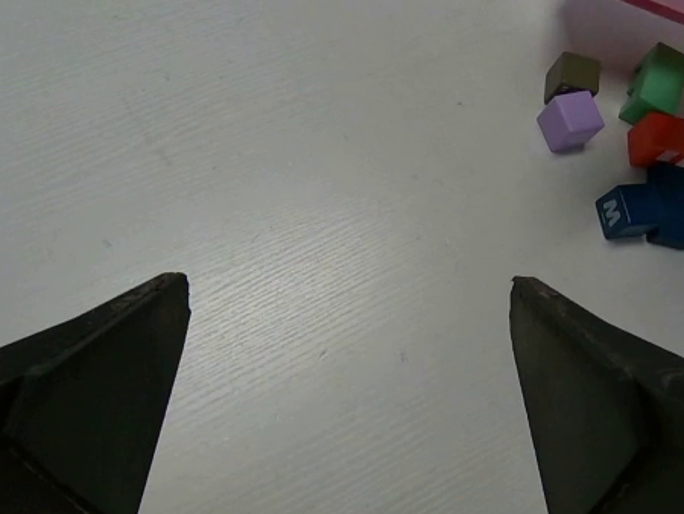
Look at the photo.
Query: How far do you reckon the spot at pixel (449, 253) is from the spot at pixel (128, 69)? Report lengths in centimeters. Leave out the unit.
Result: 24.5
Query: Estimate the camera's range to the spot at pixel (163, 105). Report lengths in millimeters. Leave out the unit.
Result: 391
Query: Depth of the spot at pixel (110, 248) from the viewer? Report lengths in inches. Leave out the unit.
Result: 14.2
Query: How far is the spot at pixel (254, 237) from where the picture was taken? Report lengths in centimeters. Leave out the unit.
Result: 37.4
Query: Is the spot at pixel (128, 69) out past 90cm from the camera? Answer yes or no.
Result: No.
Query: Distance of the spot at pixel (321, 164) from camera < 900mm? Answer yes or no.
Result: Yes.
